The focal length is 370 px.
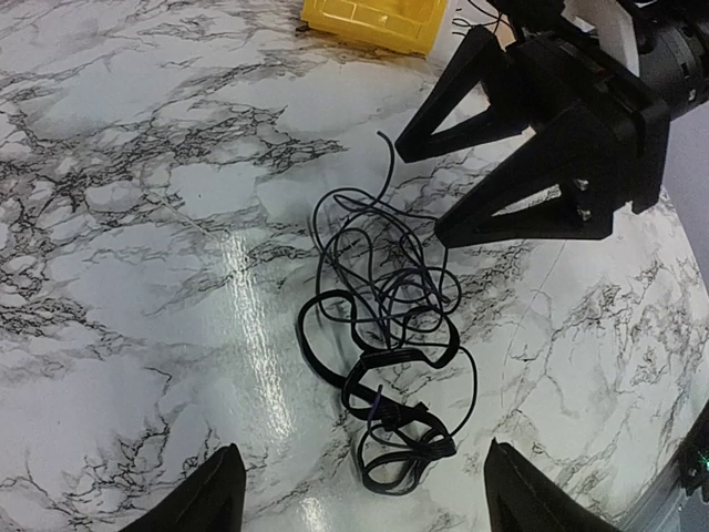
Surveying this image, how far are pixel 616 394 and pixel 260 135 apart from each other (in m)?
0.372

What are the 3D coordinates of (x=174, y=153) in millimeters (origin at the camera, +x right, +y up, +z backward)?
(-124, 79, -218)

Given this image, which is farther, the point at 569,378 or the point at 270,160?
the point at 569,378

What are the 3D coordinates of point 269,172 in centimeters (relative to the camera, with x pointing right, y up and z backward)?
(-6.1, 6.7, -23.7)

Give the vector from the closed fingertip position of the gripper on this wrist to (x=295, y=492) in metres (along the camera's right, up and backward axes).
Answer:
(-0.037, -0.066, -0.085)

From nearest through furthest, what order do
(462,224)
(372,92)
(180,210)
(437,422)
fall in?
1. (462,224)
2. (437,422)
3. (180,210)
4. (372,92)

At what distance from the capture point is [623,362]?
0.294m

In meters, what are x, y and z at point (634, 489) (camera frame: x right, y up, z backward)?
(0.264, -0.209, -0.254)

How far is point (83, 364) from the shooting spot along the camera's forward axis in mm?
162

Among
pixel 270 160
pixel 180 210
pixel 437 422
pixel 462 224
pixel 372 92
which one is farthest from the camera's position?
pixel 372 92

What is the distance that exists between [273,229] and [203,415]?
0.381 ft

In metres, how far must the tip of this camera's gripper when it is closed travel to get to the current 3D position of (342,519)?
0.123

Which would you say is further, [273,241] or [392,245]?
[392,245]

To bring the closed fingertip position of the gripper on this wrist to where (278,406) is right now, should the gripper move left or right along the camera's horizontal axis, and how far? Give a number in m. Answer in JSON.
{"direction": "left", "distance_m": 0.046}

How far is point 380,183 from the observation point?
0.263m

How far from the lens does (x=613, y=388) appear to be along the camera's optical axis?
280mm

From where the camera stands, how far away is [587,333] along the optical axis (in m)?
0.287

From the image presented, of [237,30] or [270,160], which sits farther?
[237,30]

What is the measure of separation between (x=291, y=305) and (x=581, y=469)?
263 millimetres

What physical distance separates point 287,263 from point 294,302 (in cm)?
2.4

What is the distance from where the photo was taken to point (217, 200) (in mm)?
219

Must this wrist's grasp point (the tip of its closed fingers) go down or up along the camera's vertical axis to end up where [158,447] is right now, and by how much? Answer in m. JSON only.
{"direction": "down", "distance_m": 0.038}

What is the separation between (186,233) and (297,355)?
3.83 inches

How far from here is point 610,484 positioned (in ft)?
0.807

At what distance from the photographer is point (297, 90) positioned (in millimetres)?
268

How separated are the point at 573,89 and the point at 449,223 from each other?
7.2cm

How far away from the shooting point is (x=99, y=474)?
14.5cm
